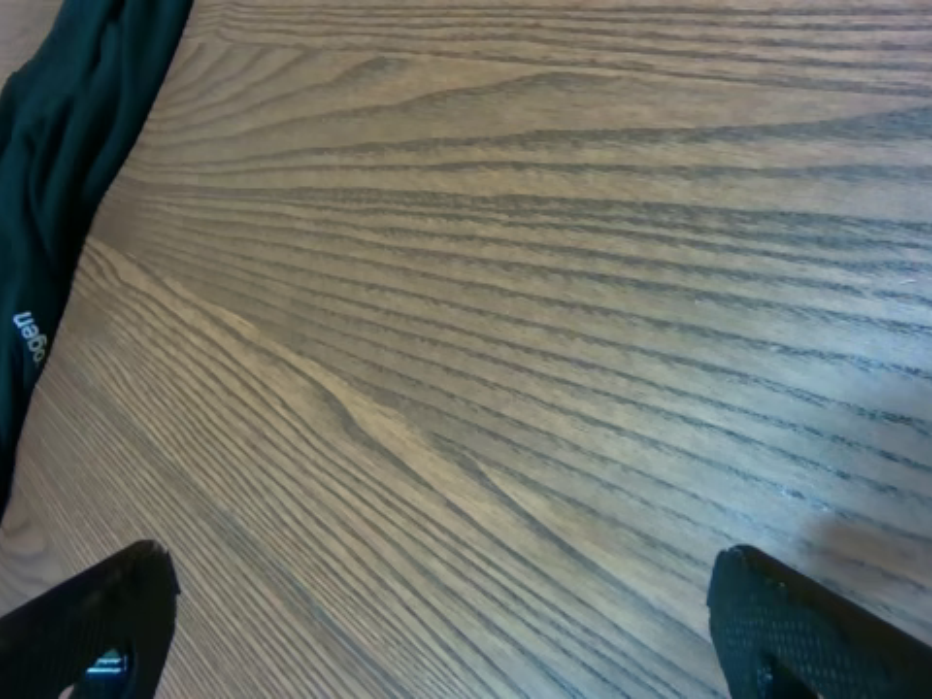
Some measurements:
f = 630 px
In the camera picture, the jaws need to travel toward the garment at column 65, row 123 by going up.
